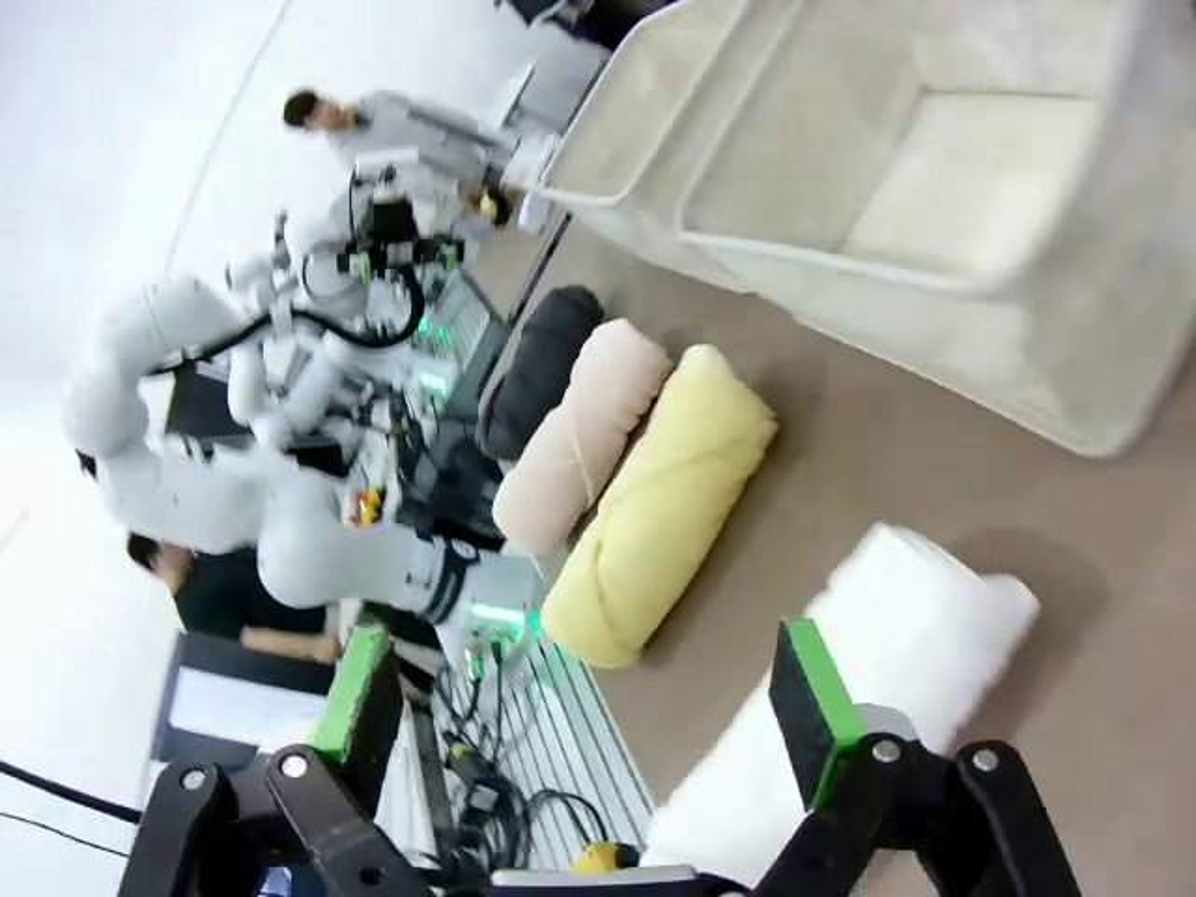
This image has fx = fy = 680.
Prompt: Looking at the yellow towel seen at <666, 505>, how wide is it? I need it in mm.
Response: 77mm.

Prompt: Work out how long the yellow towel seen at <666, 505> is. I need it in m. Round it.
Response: 0.22m.

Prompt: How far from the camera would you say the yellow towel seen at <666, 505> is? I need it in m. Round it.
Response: 0.43m.

